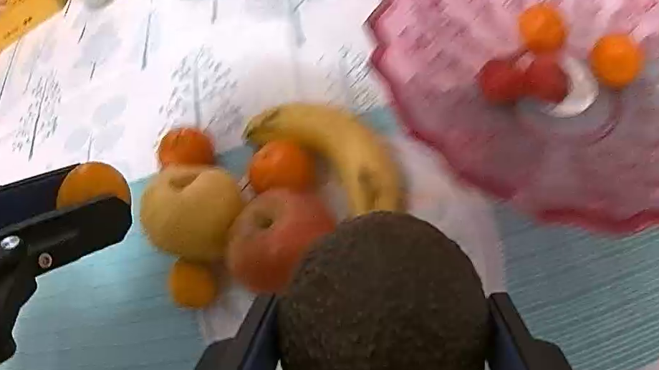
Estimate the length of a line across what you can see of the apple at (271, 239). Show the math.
Physical span ≈ 6.3 cm
Opposite edges: (238, 280), (310, 193)
Span in the image = √((310 − 238)² + (280 − 193)²) = 113 px
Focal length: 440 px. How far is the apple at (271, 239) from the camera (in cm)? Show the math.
Distance = focal length × physical span ÷ span in the image = 440 × 6.3 ÷ 113 = 24.5 cm
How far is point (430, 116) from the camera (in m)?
0.25
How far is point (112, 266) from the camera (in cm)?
29.5
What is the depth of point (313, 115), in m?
0.29
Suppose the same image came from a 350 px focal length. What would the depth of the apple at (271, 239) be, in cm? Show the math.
Distance = focal length × physical span ÷ span in the image = 350 × 6.3 ÷ 113 = 19.5 cm
